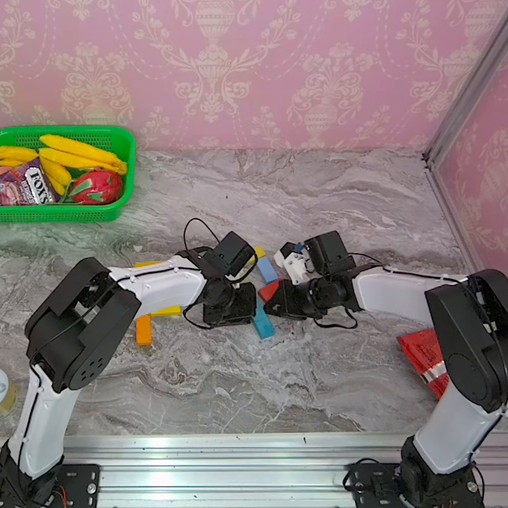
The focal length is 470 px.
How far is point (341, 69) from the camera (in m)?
1.057
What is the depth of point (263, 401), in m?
0.845
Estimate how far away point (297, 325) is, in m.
0.936
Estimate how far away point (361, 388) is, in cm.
86.1
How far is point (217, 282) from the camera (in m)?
0.721
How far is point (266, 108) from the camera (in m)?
1.145
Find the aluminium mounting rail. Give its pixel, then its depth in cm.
(288, 500), 74.7 cm
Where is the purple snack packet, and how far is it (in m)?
(27, 183), 1.071 m
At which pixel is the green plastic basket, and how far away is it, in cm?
(18, 173), 107.2 cm
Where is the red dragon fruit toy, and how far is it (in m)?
(88, 188), 1.053 m
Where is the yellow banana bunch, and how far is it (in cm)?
(56, 155), 110.4 cm
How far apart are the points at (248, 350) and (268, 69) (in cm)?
60.8
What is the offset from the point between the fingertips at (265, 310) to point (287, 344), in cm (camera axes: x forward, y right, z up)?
-3.8, 3.6, -5.7
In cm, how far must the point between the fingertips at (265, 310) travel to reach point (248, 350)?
9.2
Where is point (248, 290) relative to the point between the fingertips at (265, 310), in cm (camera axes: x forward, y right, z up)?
-8.7, -4.6, 5.6
